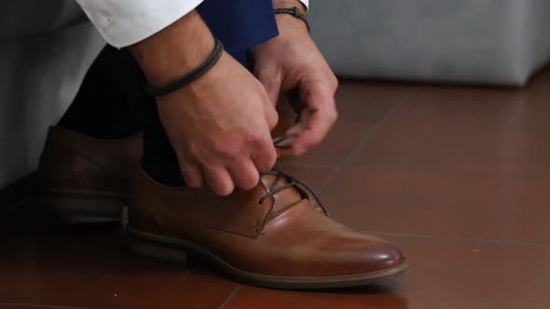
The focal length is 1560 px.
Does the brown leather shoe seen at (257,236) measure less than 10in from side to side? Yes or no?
Yes
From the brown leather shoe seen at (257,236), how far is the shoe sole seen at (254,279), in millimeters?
44mm
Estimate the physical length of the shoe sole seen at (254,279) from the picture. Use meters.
0.282m
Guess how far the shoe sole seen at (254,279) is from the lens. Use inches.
62.6in
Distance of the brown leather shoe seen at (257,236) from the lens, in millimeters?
1584mm
